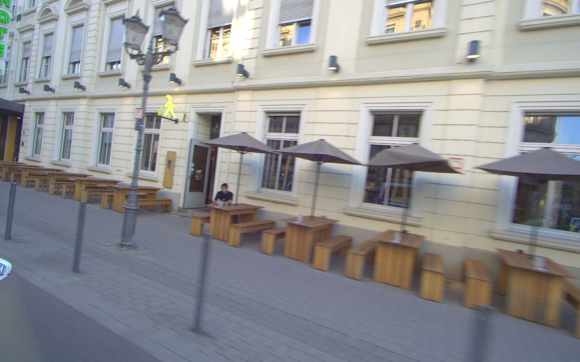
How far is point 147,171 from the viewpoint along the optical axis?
505 inches

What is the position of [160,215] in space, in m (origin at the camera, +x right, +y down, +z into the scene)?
(-4.18, 0.81, 9.49)

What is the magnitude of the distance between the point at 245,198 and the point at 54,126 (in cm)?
1191

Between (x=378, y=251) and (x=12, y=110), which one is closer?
(x=378, y=251)

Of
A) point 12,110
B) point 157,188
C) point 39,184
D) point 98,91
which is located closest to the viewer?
point 157,188

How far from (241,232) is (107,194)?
6.65 metres

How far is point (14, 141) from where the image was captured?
17.7 metres

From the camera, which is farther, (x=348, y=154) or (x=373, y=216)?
(x=348, y=154)

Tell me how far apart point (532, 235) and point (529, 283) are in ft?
5.73

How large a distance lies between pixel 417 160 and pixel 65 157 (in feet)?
52.9

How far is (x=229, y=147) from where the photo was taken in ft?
24.1

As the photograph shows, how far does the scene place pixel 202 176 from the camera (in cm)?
1045

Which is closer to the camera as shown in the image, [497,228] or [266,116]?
[497,228]

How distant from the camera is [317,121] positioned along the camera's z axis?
757 centimetres

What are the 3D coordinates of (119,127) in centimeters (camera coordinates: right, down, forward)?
(-686, -237, 1188)

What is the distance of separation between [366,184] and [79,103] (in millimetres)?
13069

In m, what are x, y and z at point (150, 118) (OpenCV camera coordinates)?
(-5.53, -2.70, 11.74)

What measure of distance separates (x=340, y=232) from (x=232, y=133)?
4312mm

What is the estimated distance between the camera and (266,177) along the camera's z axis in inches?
352

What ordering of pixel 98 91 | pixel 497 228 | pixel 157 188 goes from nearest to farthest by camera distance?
1. pixel 497 228
2. pixel 157 188
3. pixel 98 91

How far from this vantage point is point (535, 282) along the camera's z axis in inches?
166

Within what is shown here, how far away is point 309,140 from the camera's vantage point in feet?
25.1

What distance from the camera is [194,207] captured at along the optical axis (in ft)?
33.2
